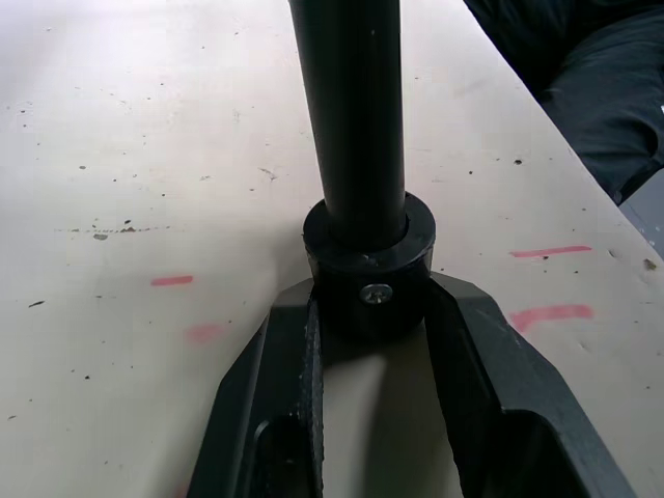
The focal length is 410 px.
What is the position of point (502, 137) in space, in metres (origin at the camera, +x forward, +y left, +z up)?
(0.151, -0.063, 0.041)

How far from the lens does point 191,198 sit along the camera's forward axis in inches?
5.33

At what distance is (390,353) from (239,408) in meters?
0.04

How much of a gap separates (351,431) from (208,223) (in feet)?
0.25

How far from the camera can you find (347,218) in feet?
0.26

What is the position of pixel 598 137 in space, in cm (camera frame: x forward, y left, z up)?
(45.2, -29.8, 12.4)

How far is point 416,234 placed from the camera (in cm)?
8.4

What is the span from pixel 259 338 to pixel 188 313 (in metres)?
0.04

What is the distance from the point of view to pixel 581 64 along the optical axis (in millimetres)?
505

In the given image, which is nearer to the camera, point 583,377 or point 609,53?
point 583,377

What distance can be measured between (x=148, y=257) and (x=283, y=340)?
2.73 inches

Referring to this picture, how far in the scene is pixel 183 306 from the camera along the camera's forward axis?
0.11 meters

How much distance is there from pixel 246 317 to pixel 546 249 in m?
0.09

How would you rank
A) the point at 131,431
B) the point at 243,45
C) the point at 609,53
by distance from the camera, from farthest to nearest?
the point at 609,53 → the point at 243,45 → the point at 131,431

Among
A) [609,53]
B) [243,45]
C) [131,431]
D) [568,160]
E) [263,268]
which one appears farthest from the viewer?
[609,53]

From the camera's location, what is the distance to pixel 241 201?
0.13 meters

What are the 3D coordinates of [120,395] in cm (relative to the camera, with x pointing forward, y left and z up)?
(9.4, 4.9, -3.4)

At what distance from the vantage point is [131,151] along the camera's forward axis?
0.15m

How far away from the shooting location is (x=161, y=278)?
0.12 meters

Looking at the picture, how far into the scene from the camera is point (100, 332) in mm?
105

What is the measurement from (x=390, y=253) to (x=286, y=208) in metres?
0.06

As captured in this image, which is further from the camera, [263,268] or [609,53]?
[609,53]

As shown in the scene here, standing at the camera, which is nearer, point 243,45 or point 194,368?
point 194,368
